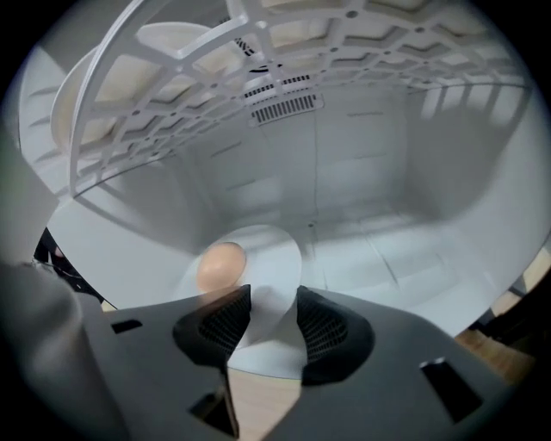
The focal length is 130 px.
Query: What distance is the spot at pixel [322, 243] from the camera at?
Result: About 15.1 centimetres
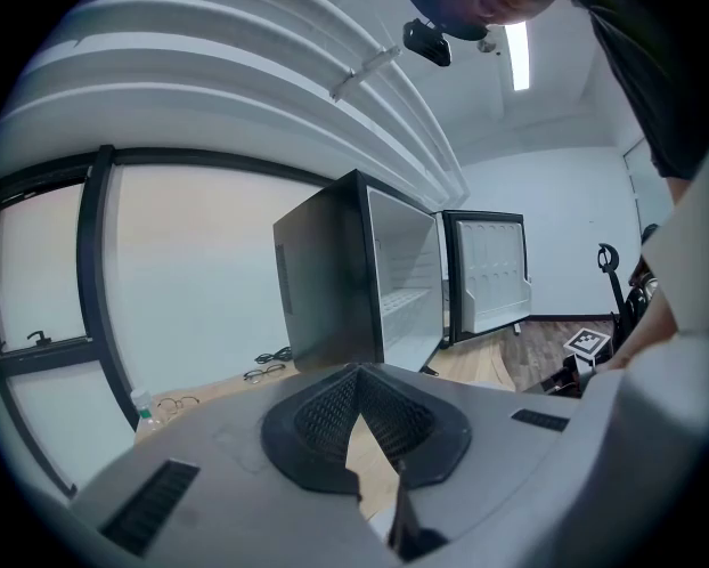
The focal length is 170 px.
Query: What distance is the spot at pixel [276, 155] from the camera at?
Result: About 82.3 centimetres
